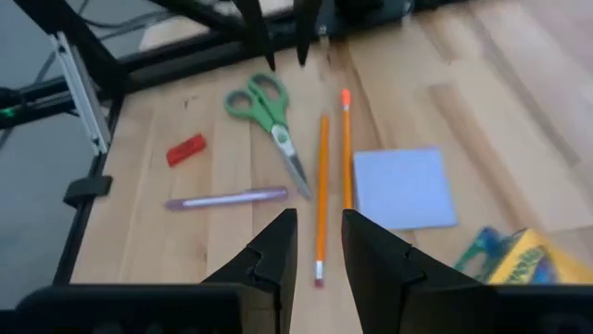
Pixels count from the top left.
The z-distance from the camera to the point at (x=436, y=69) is 0.34 m.
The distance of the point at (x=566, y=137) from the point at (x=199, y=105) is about 0.40 m.
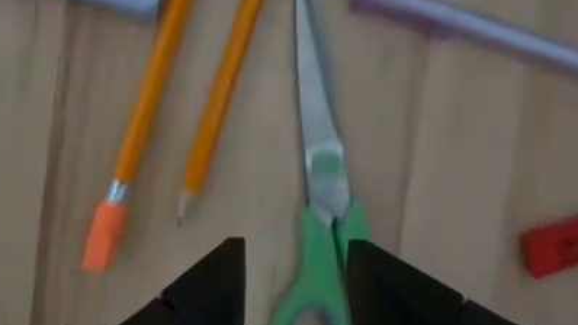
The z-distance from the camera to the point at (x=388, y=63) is 0.19 m.
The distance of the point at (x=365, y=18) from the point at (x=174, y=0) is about 0.07 m.
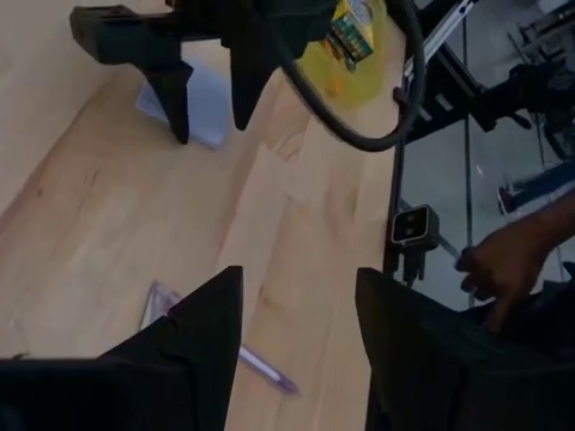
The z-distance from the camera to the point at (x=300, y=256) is 0.37 m.
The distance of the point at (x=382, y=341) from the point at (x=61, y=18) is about 0.32 m.
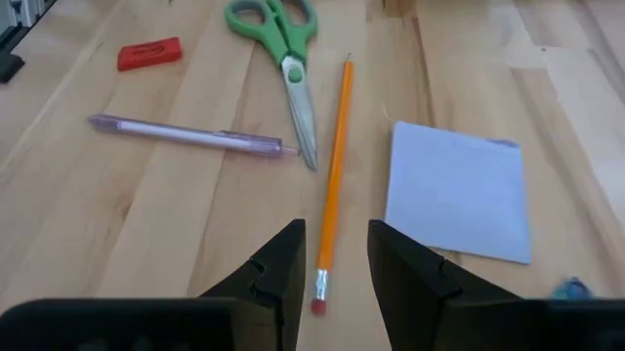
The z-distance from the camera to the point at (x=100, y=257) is 0.17 m.
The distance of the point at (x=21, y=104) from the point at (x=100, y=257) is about 0.15 m.
